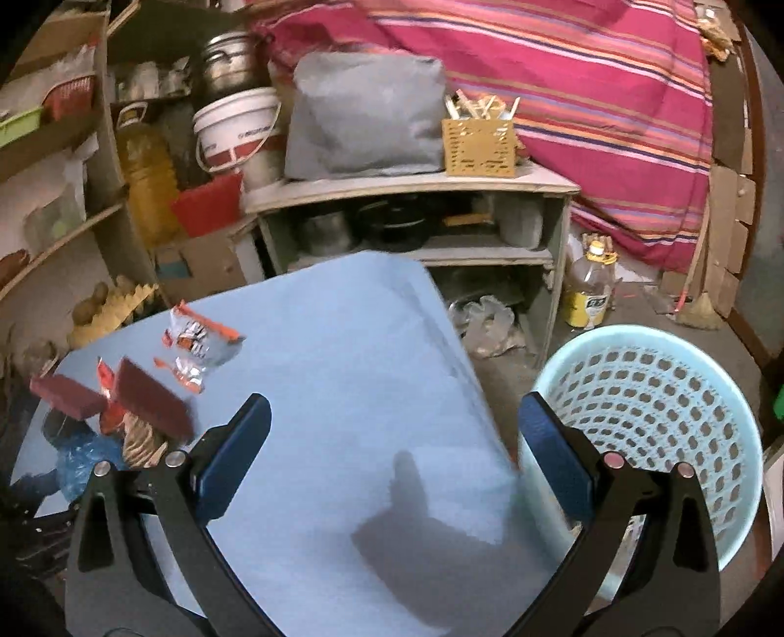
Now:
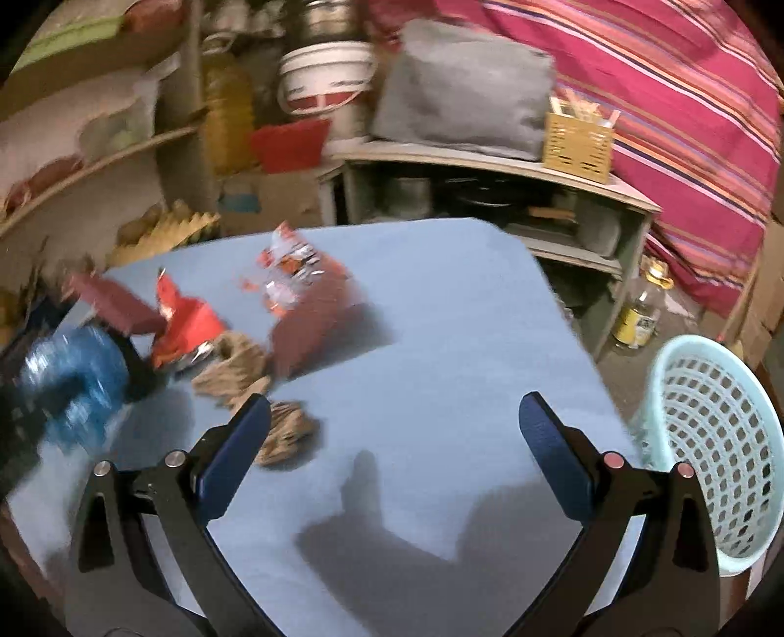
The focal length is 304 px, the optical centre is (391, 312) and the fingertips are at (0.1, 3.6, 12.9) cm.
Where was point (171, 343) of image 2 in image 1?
[113, 418]
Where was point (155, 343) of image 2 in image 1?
[101, 420]
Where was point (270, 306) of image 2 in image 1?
[180, 379]
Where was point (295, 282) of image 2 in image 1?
[193, 356]
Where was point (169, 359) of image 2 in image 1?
[115, 430]
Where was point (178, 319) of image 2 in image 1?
[116, 397]
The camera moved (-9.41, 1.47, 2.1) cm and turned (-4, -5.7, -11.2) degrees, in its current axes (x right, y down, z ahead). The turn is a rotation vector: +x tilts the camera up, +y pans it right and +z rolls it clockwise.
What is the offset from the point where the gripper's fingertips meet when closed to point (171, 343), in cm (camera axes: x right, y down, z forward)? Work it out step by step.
In image 1: (113, 418)
Lens distortion: too large to triangulate
Estimated depth ≈ 20.5 cm
Right of the camera ≈ -18.5 cm
Down from the camera ≈ 2.7 cm
From the fingertips = (right, down, depth) - fingertips = (-18.5, 2.7, 20.5) - (0.1, 3.6, 12.9) = (-18.6, -0.9, 7.6) cm
Would the fingertips close on that exact spot? no
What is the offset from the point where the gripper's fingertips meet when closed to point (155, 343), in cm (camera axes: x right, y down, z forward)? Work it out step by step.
In image 1: (101, 420)
Lens distortion: too large to triangulate
Estimated depth ≈ 19.8 cm
Right of the camera ≈ -20.0 cm
Down from the camera ≈ 2.7 cm
From the fingertips = (right, down, depth) - fingertips = (-20.0, 2.7, 19.8) - (0.1, 3.6, 12.9) = (-20.1, -0.9, 6.9) cm
Would the fingertips close on that exact spot? no
